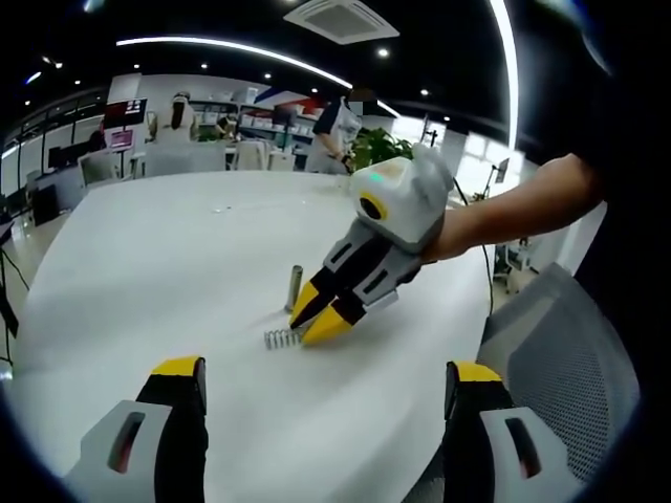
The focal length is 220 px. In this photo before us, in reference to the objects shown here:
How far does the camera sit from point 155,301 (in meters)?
0.197

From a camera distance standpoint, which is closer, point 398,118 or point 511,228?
point 511,228

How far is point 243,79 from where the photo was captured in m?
3.424

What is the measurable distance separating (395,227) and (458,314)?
24.0cm

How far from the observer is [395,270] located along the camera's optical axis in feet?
0.619

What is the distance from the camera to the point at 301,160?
12.316 ft

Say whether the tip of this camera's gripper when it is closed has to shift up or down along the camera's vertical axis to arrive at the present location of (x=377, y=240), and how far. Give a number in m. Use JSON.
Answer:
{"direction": "up", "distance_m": 0.077}

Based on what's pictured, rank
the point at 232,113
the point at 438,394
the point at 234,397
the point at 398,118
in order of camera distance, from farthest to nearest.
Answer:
the point at 398,118, the point at 232,113, the point at 438,394, the point at 234,397

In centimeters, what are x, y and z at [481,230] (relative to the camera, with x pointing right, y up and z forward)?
(16.6, 3.3, 20.3)

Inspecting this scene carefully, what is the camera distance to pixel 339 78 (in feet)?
11.713

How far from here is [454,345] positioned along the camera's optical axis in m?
0.246

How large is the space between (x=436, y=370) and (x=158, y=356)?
0.287m

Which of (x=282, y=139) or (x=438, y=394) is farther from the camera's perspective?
(x=282, y=139)

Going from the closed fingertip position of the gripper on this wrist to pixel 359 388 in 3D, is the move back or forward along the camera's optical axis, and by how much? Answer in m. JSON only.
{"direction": "forward", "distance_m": 0.061}

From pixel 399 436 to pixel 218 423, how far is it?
145 mm

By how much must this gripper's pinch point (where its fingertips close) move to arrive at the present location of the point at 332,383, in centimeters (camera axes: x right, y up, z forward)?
(-0.2, -5.2, 6.2)

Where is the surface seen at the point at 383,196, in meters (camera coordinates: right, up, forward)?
(0.038, 0.046, 0.155)

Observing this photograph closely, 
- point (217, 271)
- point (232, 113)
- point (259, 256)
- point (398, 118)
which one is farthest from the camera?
point (398, 118)

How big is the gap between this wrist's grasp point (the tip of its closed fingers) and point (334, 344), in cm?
10.9

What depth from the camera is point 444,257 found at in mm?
209

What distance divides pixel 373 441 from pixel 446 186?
205 millimetres

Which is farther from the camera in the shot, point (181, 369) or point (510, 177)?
point (510, 177)

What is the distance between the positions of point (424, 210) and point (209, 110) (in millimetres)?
5276

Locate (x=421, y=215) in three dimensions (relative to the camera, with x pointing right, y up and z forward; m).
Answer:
(0.069, 0.034, 0.156)

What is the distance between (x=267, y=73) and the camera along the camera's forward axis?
360.4 centimetres

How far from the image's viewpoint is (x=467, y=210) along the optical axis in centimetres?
20.7

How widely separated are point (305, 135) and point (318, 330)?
4.826 m
